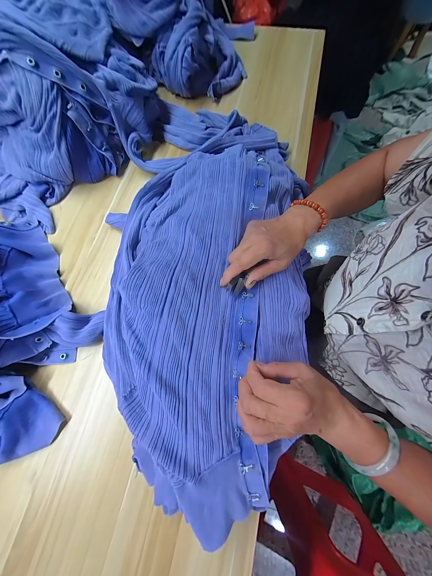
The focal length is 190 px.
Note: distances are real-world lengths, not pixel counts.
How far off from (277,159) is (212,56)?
35.6cm

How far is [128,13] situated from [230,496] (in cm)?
86.7

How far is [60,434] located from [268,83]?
1.143m

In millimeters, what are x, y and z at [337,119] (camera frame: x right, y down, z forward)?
(483, -670, 778)

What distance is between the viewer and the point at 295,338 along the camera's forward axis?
29.6 cm

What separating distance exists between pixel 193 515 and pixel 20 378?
0.320m

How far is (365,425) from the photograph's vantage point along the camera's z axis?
0.222m

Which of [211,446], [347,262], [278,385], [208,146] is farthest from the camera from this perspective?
[208,146]

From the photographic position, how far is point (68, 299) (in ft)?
1.203

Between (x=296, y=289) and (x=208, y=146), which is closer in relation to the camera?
(x=296, y=289)

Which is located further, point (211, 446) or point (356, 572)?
point (356, 572)

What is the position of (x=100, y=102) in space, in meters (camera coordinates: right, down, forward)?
(-0.224, -0.359, 0.379)

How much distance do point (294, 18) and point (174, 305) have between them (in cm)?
219.4

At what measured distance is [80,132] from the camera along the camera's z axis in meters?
0.383

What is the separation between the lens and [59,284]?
1.237 feet

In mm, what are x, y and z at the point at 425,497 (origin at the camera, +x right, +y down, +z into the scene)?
(239, 240, 220)

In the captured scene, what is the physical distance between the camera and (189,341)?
0.265 m

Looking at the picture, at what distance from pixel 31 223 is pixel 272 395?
21.75 inches

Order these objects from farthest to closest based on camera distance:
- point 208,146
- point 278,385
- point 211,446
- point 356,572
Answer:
point 356,572, point 208,146, point 211,446, point 278,385

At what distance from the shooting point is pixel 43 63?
1.070 feet

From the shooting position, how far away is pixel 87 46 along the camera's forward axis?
363 mm

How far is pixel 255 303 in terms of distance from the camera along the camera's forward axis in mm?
294

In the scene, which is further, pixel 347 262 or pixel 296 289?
pixel 347 262
